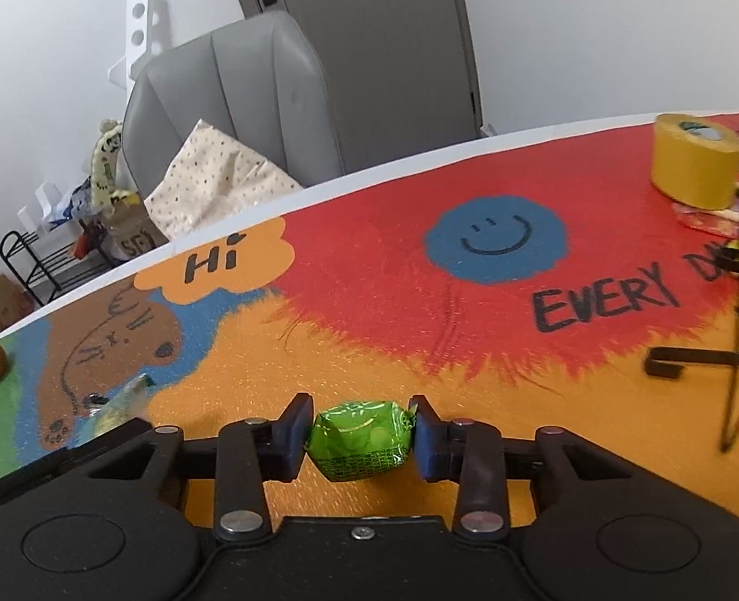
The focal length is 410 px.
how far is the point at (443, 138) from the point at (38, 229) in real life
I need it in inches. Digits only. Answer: 77.1
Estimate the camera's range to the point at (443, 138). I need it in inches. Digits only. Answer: 71.9
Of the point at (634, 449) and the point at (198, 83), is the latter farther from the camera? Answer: yep
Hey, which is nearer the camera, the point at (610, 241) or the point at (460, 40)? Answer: point at (610, 241)
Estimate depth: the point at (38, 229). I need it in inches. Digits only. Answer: 55.4
